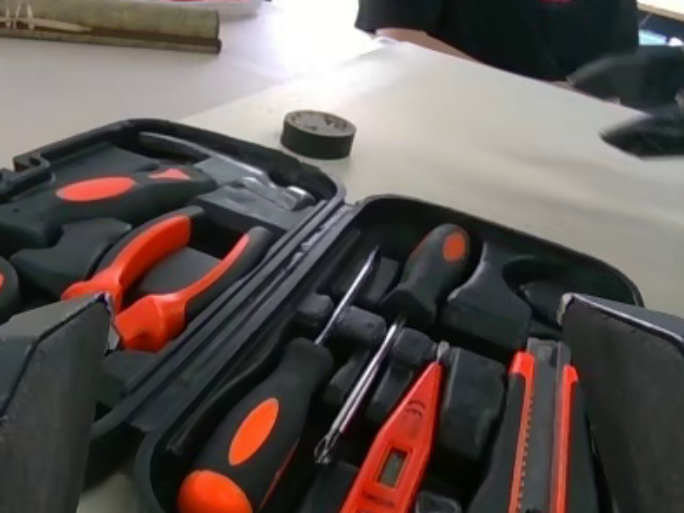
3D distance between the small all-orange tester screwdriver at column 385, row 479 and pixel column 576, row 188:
37.8 centimetres
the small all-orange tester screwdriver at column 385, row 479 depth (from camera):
21.1 centimetres
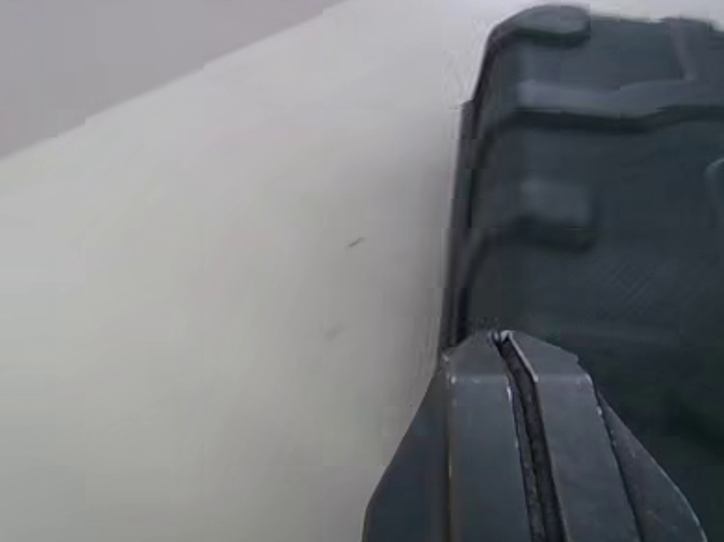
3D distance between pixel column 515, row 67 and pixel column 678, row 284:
9.9 centimetres
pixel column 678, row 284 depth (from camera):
14.5 centimetres
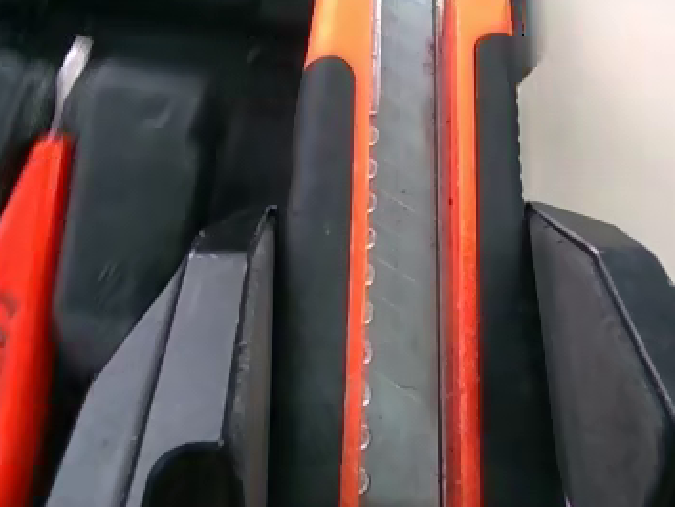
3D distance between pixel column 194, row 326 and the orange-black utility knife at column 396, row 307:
2.7 centimetres
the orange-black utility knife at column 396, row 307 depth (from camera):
8.7 centimetres
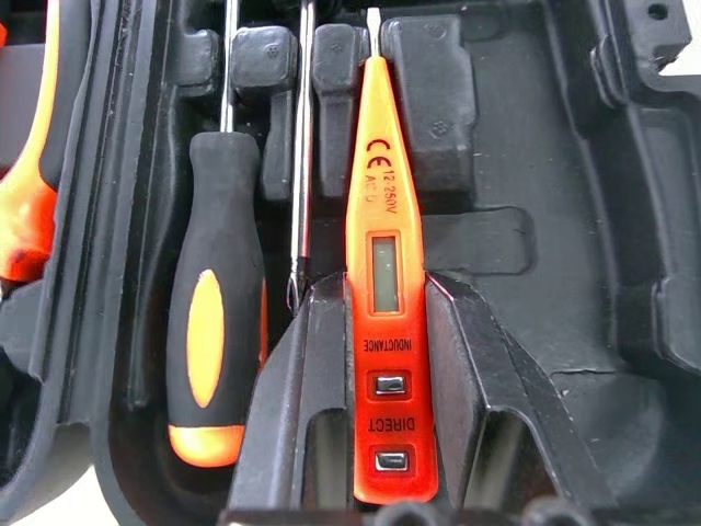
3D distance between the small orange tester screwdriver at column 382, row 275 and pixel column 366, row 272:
0.4 centimetres
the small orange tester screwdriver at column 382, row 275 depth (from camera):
9.1 centimetres
